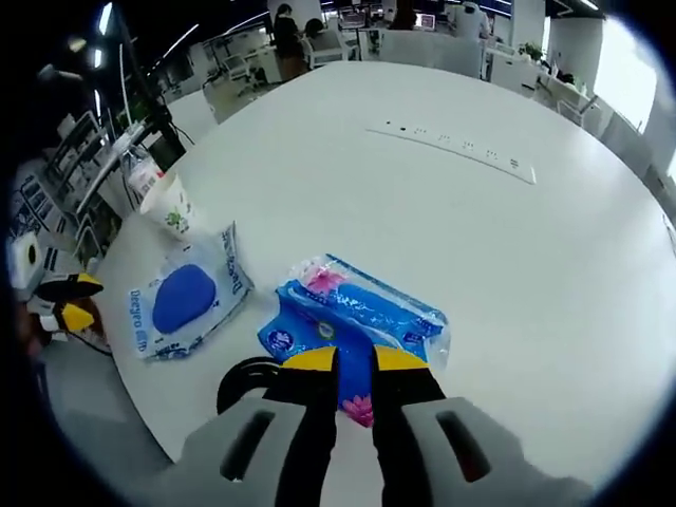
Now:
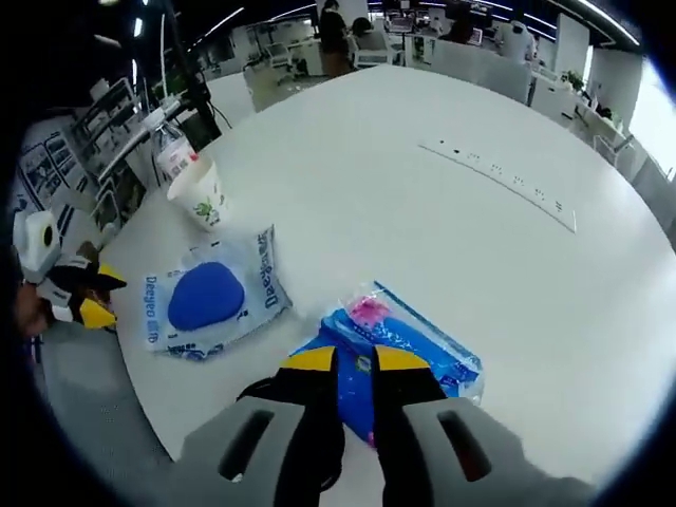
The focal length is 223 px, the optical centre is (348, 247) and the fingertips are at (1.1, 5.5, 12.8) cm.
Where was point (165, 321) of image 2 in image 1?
[151, 328]
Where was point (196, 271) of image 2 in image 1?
[173, 277]
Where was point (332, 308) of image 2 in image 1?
[286, 280]
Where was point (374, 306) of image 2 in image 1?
[329, 276]
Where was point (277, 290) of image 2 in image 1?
[240, 276]
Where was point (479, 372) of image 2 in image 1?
[443, 325]
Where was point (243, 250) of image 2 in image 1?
[211, 249]
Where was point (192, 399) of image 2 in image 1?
[182, 396]
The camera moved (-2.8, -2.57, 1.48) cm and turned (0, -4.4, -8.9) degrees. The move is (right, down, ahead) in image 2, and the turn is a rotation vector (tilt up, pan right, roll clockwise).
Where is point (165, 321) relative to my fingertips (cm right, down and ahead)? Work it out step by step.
Match in image 1: (151, 328)
Lens distortion: too large to triangulate
Depth by eye ~ 18.6 cm
Right of the camera ~ -21.7 cm
Down from the camera ~ 8.8 cm
Offset = (right, down, depth) - fingertips = (-21.7, 8.8, 18.6) - (1.1, 5.5, 12.8) = (-22.8, 3.3, 5.8) cm
Between the fingers? no
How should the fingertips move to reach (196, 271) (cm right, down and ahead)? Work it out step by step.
Match in image 1: (173, 277)
Lens distortion: too large to triangulate
Depth by eye ~ 21.6 cm
Right of the camera ~ -17.7 cm
Down from the camera ~ 2.9 cm
Offset = (right, down, depth) - fingertips = (-17.7, 2.9, 21.6) - (1.1, 5.5, 12.8) = (-18.8, -2.6, 8.8) cm
Between the fingers? no
